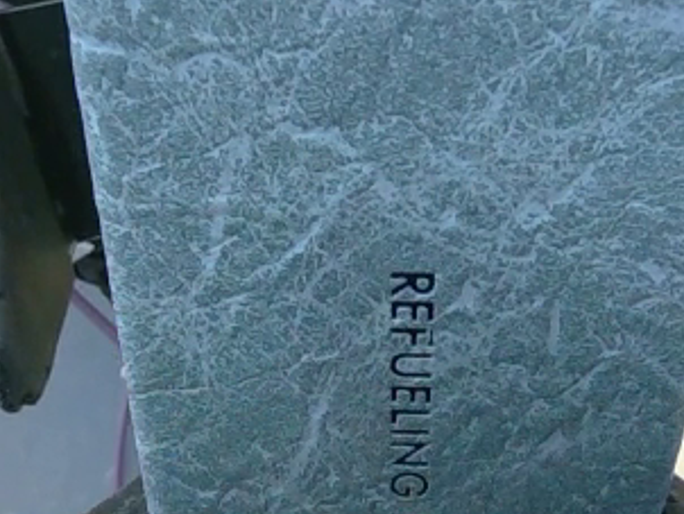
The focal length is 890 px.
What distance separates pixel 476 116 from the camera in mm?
87

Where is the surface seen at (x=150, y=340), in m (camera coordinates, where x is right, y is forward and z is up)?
(-0.021, 0.100, -0.009)

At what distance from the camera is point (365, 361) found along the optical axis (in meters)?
0.099

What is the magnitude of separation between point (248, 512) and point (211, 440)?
0.038ft

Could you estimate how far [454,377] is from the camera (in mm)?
99

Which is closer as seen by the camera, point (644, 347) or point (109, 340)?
point (644, 347)

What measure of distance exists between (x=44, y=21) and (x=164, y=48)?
111 mm

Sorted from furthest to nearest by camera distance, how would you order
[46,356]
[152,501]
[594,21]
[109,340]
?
[109,340]
[46,356]
[152,501]
[594,21]

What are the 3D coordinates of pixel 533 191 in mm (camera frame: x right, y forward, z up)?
(19, 89, 6)

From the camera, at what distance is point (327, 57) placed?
0.281ft

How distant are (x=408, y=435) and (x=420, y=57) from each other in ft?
0.140

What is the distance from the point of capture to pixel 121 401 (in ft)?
2.121

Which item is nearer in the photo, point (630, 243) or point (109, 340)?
point (630, 243)

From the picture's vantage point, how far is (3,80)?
0.555 ft

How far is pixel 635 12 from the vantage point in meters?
0.082

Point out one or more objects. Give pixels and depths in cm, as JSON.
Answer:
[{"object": "grey-blue case", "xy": [422, 272], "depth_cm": 9.4}]

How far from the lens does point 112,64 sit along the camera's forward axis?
8.7 cm
